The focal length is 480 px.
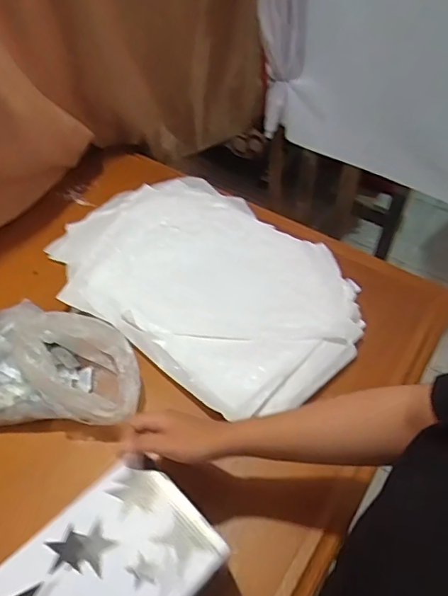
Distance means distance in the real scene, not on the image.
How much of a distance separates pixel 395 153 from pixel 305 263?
2.011 ft

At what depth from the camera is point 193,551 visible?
0.466 metres

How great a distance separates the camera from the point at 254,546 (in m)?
0.563

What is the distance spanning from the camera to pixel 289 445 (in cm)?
48.8

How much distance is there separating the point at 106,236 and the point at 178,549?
0.560 meters

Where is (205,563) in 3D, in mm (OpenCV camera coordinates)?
(-18, 254, 459)

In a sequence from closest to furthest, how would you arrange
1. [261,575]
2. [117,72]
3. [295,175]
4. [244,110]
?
[261,575] → [117,72] → [244,110] → [295,175]

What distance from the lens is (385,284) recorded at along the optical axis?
2.646 ft

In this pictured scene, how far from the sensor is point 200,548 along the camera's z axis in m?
0.468

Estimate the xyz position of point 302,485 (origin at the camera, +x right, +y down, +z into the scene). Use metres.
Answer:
(0.103, 0.246, 0.627)

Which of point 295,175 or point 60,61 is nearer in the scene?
point 60,61

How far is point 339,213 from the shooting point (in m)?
1.902

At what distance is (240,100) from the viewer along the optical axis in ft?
4.202

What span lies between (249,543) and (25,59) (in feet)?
2.630

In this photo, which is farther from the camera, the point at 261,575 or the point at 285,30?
the point at 285,30

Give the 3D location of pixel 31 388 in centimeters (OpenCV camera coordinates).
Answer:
(-25.5, 12.0, 63.5)

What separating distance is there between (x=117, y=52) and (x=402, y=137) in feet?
2.324

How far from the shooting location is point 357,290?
2.607ft

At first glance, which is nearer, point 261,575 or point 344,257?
point 261,575

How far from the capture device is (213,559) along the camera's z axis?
1.509 feet

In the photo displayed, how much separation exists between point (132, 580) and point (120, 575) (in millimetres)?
13

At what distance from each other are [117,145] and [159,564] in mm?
836

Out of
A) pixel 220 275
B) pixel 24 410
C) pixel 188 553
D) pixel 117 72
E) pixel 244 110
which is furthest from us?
pixel 244 110
